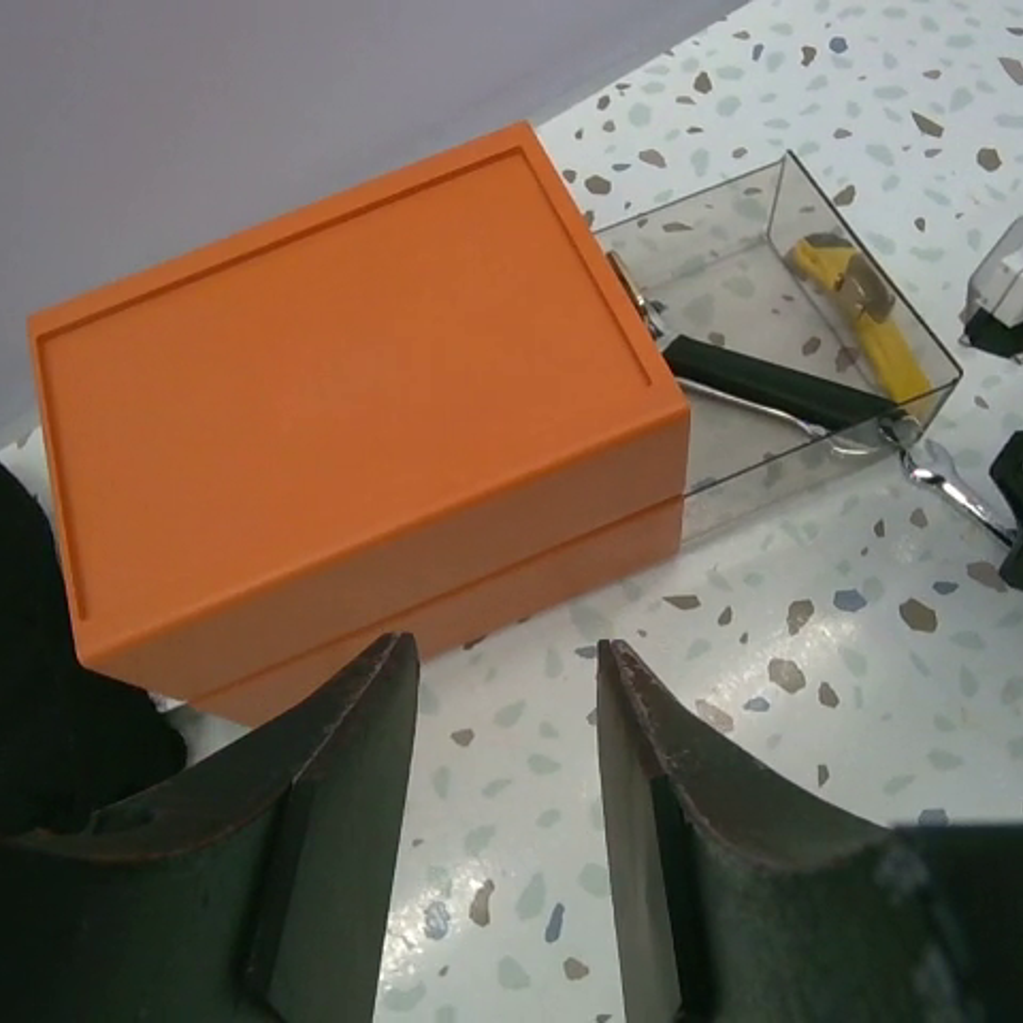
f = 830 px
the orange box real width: 22.9 cm
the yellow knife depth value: 43.8 cm
